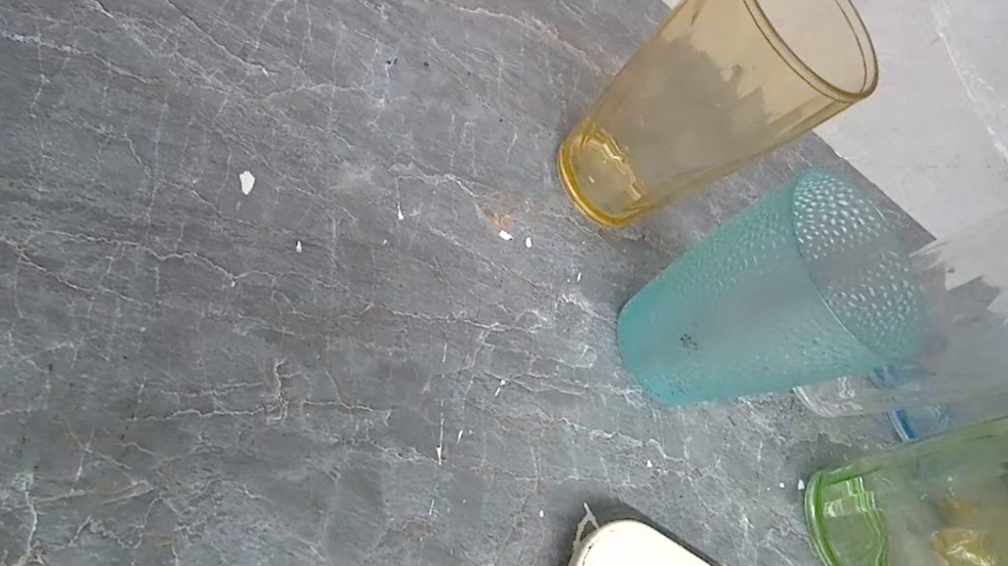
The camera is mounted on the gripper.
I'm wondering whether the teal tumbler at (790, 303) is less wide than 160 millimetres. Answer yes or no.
yes
